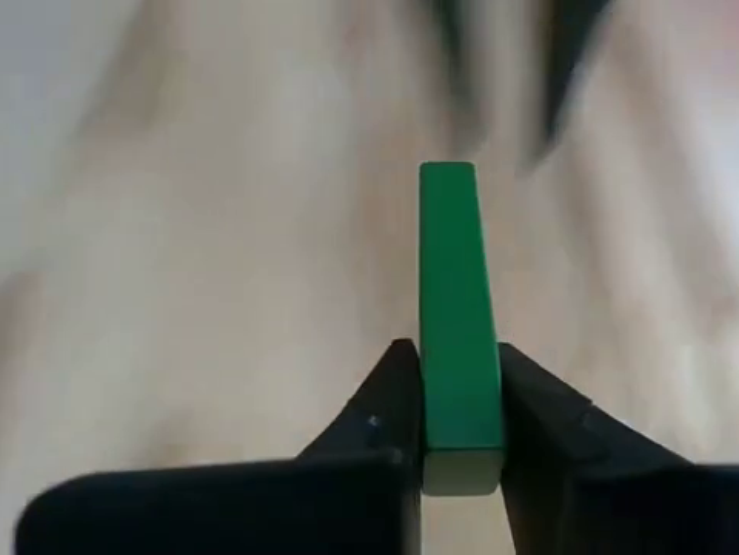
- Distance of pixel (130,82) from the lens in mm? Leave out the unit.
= 241
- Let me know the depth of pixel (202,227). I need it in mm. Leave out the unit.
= 212
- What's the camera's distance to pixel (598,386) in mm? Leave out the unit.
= 195
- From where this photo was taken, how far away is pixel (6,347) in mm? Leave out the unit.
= 184
